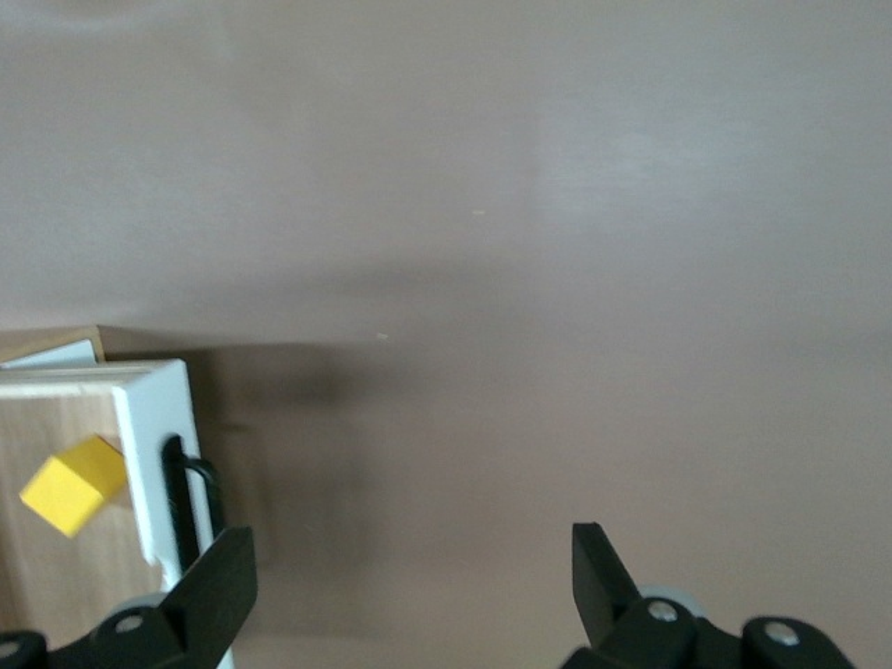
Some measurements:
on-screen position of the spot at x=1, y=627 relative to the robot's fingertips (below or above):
below
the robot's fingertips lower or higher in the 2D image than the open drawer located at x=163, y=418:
lower
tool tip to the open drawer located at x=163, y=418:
33.4 centimetres
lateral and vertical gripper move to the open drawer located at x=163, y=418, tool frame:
left: 21.1 centimetres, down: 3.5 centimetres
